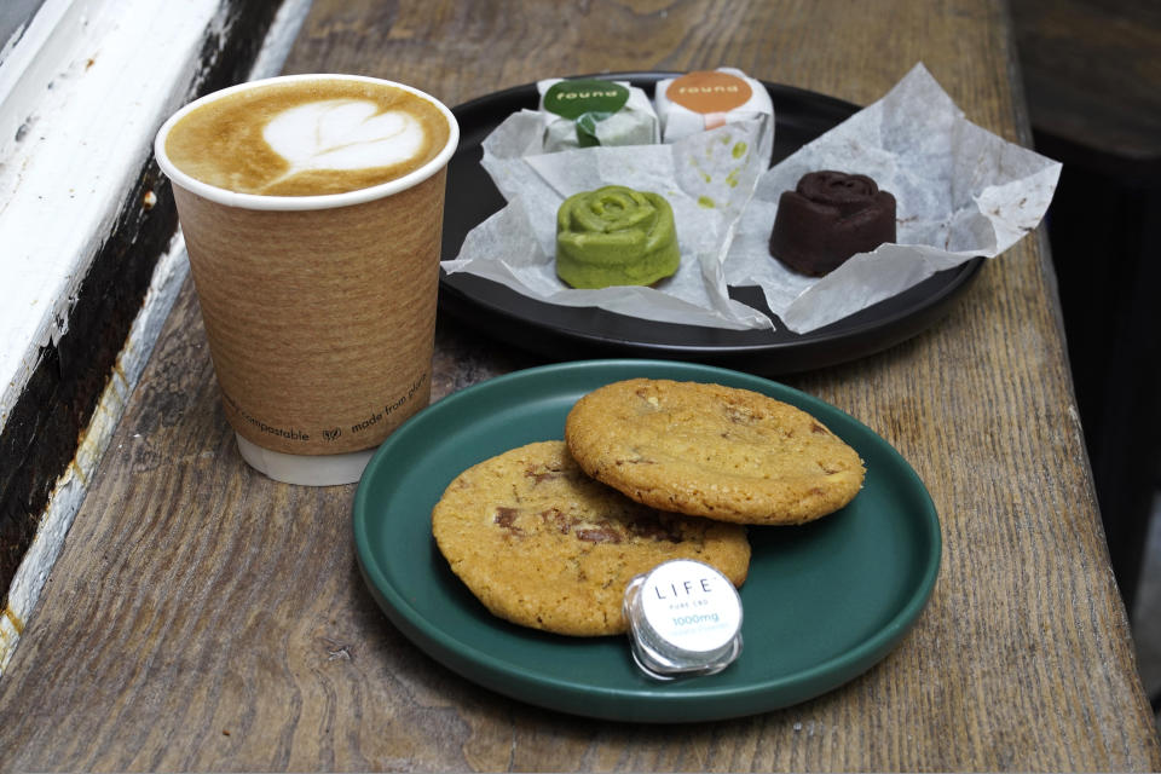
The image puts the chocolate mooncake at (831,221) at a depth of 68.3 centimeters.
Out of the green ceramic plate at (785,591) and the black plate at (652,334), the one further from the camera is the black plate.
